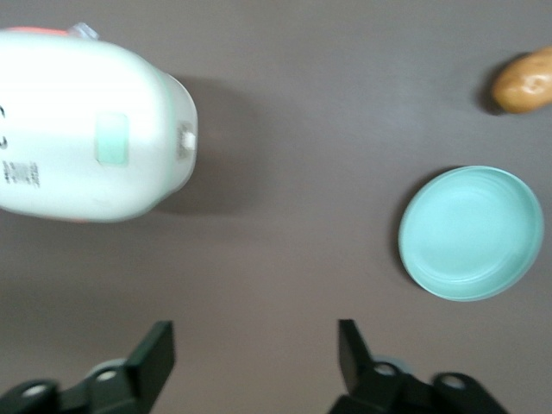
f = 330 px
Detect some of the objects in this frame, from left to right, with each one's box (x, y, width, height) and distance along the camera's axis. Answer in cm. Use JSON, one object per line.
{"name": "white plastic bottle", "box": [0, 28, 198, 194], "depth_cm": 27.8}
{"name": "turquoise plate", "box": [398, 166, 146, 135], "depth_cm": 48.3}
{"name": "brown potato", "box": [492, 47, 60, 66], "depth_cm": 40.1}

